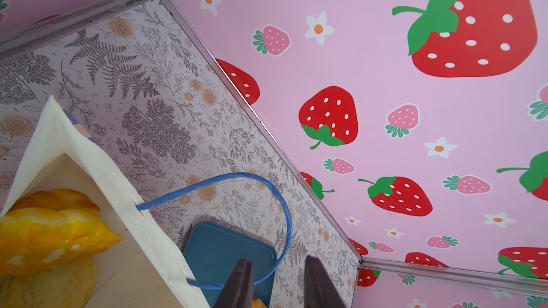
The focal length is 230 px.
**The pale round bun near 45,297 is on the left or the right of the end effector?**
It's left for the pale round bun near 45,297.

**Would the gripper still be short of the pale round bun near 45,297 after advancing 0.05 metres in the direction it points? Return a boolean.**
true

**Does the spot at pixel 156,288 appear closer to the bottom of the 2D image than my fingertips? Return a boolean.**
True.

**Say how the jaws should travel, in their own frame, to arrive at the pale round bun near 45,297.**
The gripper should go 0.283 metres left, 0.194 metres down and 0.098 metres forward.

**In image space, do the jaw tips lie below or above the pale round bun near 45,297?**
The jaw tips appear above the pale round bun near 45,297 in the image.

